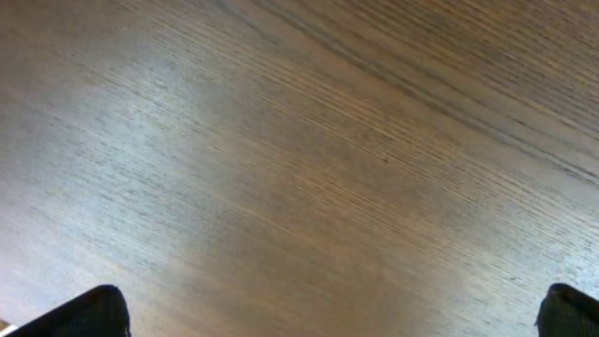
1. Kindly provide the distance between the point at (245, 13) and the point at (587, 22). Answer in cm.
Somewhere around 13.4 centimetres.
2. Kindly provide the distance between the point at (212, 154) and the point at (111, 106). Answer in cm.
Somewhere around 6.1 centimetres.
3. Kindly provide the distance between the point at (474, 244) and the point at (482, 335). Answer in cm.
Somewhere around 7.2 centimetres.
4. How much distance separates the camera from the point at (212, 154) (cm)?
Maybe 23.5 centimetres.
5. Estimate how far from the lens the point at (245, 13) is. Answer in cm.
Depth: 18.4 centimetres.
